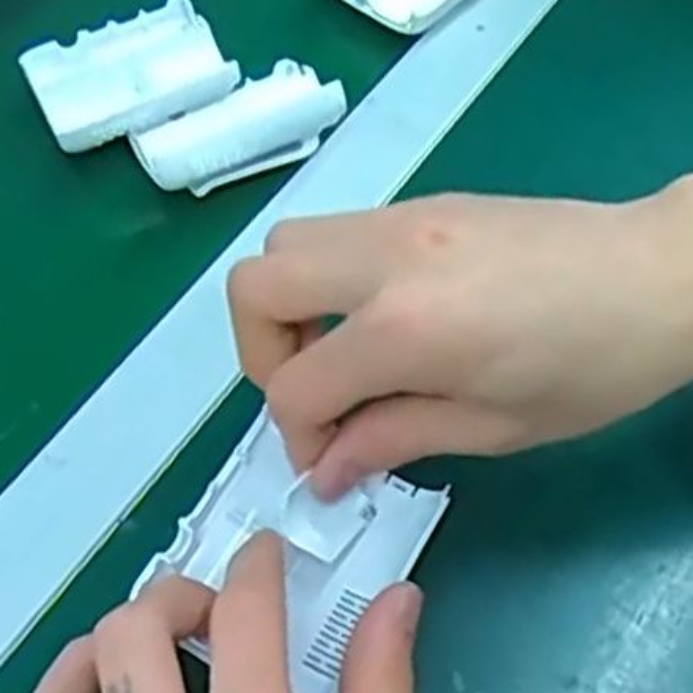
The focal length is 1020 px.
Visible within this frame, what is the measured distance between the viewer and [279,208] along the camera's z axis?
43.8 centimetres

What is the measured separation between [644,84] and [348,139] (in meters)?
0.194

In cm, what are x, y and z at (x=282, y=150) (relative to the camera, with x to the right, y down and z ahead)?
(-2.6, -7.9, 41.2)

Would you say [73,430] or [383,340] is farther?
[73,430]

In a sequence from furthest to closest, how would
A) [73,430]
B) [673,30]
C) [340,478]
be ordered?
[673,30]
[73,430]
[340,478]

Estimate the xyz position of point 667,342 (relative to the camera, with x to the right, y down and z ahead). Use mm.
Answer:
(84, -1, 266)

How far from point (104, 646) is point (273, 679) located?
4.5cm

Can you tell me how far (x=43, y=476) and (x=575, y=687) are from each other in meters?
0.190

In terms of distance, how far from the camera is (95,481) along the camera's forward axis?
35.2cm

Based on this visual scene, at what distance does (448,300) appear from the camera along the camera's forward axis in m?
0.264

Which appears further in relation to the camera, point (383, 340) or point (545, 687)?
point (545, 687)

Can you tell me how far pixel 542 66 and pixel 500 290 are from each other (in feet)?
1.123

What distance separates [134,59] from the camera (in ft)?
1.462

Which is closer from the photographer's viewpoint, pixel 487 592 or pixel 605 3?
pixel 487 592

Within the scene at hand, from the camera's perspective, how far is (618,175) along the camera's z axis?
1.869 feet

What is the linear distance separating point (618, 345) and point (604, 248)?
0.029 meters

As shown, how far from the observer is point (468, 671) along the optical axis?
31.4cm

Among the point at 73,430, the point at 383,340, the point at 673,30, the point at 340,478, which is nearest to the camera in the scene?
the point at 383,340

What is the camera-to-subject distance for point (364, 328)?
269 mm

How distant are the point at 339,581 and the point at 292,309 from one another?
89mm

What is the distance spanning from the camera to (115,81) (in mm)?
439

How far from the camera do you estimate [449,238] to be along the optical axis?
27.2cm

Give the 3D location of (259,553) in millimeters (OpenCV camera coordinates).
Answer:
(-24, 58, 289)
